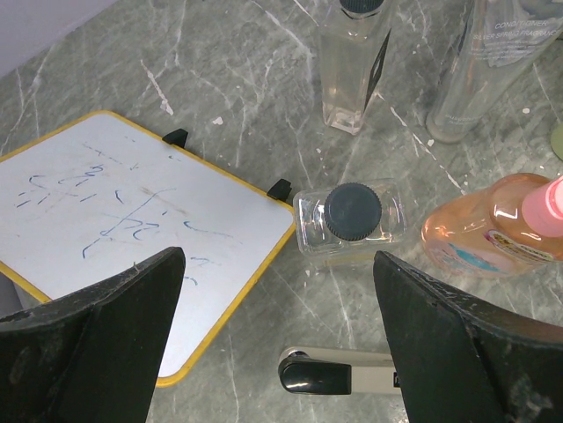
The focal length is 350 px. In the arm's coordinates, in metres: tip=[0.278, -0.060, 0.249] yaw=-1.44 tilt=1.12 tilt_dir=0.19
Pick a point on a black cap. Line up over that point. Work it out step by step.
Black cap: at (353, 206)
Where the gripper would land: (314, 283)
Gap right in the image ≈ 0.034 m
Gap up in the image ≈ 0.038 m
Image right, in the arm's axes = (cos(yaw), sin(yaw)) = (cos(-1.44), sin(-1.44)) = (0.130, -0.991)
Image up, in the arm's axes = (-sin(yaw), cos(yaw)) = (0.991, 0.130)
Move = gap right · image right + gap up · image up = 0.034 · (0.130, -0.991) + 0.038 · (0.991, 0.130) = (0.042, -0.029) m
New position = tip + move = (0.278, -0.060) + (0.042, -0.029) = (0.320, -0.089) m
Distance to move = √(0.042² + (-0.029)²) = 0.051 m
Lined up already (within 0.02 m)? 0.051 ≥ 0.02, so no
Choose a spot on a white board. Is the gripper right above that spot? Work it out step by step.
White board: at (98, 197)
Where the gripper would land: (314, 283)
Gap right in the image ≈ -0.207 m
Gap up in the image ≈ 0.082 m
Image right, in the arm's axes = (cos(yaw), sin(yaw)) = (cos(-1.44), sin(-1.44)) = (0.130, -0.991)
Image up, in the arm's axes = (-sin(yaw), cos(yaw)) = (0.991, 0.130)
Move = gap right · image right + gap up · image up = -0.207 · (0.130, -0.991) + 0.082 · (0.991, 0.130) = (0.054, 0.216) m
New position = tip + move = (0.278, -0.060) + (0.054, 0.216) = (0.332, 0.156) m
Distance to move = √(0.054² + 0.216²) = 0.223 m
Lined up (within 0.02 m)? 0.223 ≥ 0.02, so no
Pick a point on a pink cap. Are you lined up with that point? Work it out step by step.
Pink cap: at (542, 206)
Where the gripper would land: (314, 283)
Gap right in the image ≈ 0.134 m
Gap up in the image ≈ 0.031 m
Image right, in the arm's axes = (cos(yaw), sin(yaw)) = (cos(-1.44), sin(-1.44)) = (0.130, -0.991)
Image up, in the arm's axes = (-sin(yaw), cos(yaw)) = (0.991, 0.130)
Move = gap right · image right + gap up · image up = 0.134 · (0.130, -0.991) + 0.031 · (0.991, 0.130) = (0.048, -0.129) m
New position = tip + move = (0.278, -0.060) + (0.048, -0.129) = (0.326, -0.189) m
Distance to move = √(0.048² + (-0.129)²) = 0.138 m
Lined up (within 0.02 m)? 0.138 ≥ 0.02, so no
